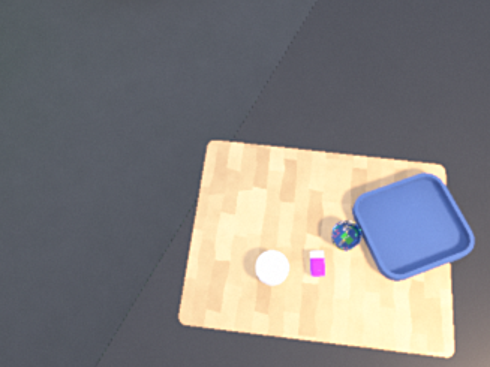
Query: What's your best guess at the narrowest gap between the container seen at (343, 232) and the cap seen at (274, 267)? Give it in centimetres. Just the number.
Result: 9
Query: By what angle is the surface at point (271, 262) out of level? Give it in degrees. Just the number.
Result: 0
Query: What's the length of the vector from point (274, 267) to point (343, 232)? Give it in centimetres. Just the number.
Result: 14
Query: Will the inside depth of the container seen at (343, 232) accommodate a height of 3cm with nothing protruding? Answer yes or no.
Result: No.
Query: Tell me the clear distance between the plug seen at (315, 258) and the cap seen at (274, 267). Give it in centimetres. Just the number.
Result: 4
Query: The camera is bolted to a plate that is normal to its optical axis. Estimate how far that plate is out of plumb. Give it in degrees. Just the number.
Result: 67
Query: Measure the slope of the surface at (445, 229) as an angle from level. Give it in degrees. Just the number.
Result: 0
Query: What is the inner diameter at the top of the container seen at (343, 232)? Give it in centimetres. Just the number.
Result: 5
